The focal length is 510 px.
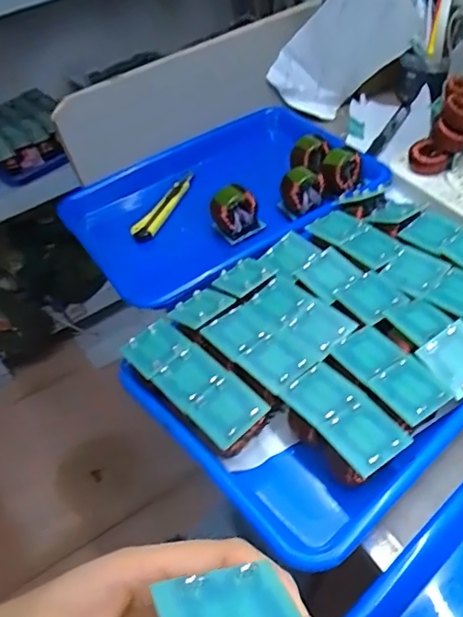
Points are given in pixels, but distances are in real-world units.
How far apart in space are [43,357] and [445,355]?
143.0 centimetres

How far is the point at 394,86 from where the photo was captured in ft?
2.538

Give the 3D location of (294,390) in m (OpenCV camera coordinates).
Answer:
(0.047, 0.061, 0.371)

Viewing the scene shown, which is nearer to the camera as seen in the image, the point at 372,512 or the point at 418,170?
the point at 372,512

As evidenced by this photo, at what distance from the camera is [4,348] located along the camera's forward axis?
5.009 feet

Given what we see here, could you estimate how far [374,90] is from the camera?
2.538 feet

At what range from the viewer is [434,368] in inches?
14.30

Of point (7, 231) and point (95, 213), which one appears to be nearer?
point (95, 213)

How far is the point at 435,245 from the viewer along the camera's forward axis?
1.477 ft

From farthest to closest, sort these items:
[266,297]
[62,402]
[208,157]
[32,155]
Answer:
[62,402] → [32,155] → [208,157] → [266,297]

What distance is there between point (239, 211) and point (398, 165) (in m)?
0.196

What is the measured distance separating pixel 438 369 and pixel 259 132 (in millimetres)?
489

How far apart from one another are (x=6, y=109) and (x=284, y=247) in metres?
1.358

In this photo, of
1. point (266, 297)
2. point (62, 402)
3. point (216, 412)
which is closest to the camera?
point (216, 412)

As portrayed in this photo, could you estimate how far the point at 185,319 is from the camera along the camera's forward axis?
1.468 ft

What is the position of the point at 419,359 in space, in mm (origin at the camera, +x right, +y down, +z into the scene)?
(142, 39, 370)

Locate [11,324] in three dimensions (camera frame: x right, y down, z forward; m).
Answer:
(-0.602, 0.050, 1.505)

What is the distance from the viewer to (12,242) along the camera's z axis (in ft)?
5.178

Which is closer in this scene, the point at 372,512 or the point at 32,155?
the point at 372,512

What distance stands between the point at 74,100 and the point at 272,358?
1.378ft

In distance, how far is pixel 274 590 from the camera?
0.163 m

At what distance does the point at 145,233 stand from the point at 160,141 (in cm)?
21.3

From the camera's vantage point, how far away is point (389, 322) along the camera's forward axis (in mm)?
407
